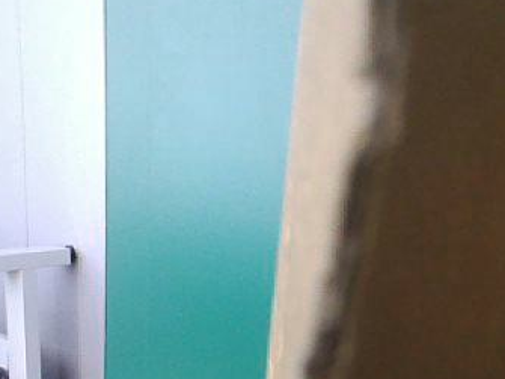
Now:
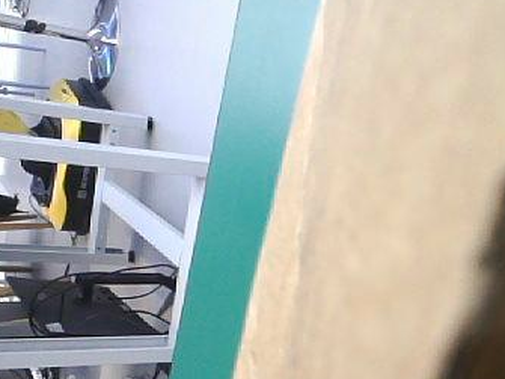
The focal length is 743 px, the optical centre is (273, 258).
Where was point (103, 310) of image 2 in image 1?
out of view
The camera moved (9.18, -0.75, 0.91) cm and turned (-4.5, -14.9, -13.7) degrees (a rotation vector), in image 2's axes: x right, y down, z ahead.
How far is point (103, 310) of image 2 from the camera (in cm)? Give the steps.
In image 1: out of view, so can't triangulate
Depth ≈ 341.3 cm
